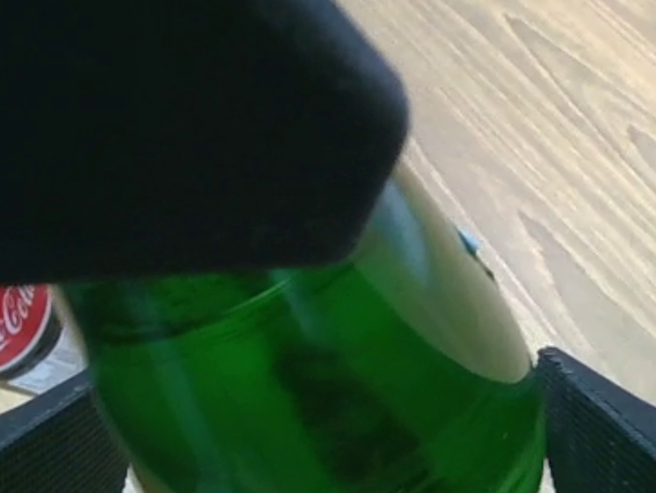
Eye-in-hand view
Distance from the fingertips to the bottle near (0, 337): 215 millimetres.
